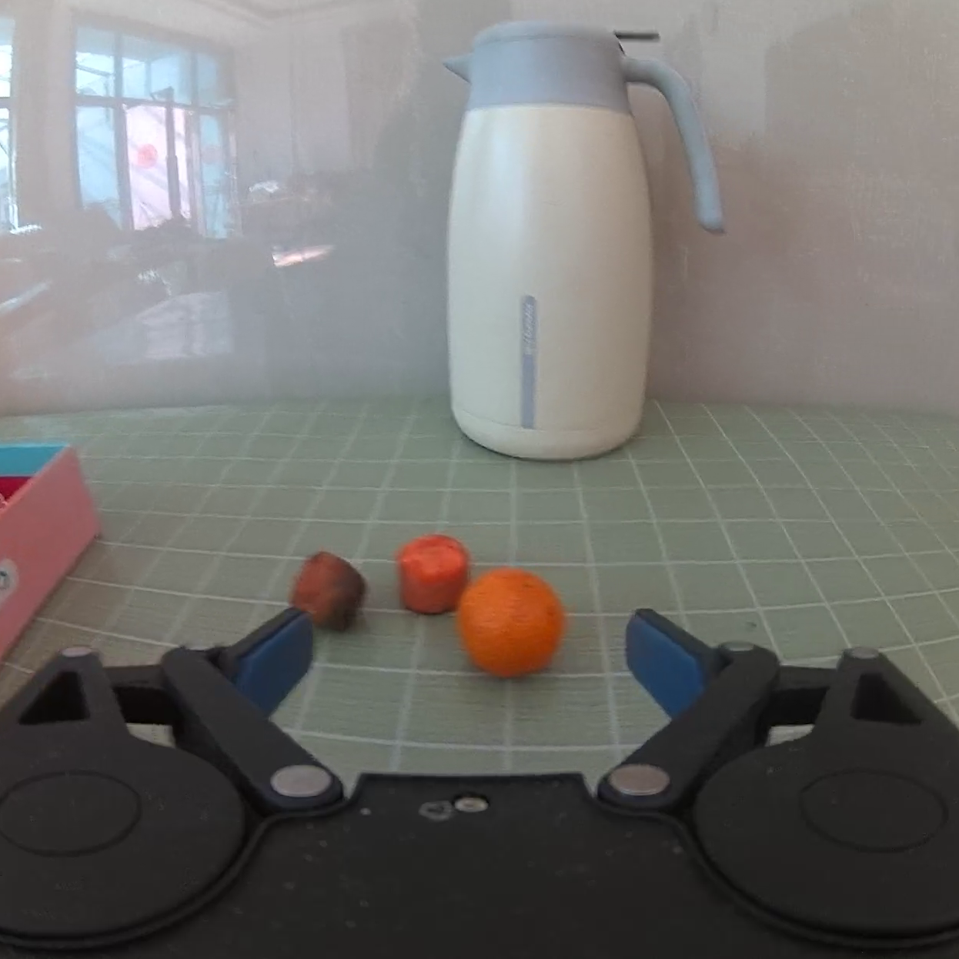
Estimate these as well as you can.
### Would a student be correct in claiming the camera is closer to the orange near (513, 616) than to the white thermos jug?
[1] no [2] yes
2

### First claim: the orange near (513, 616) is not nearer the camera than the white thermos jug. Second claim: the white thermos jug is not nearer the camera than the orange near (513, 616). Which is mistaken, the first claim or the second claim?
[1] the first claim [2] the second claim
1

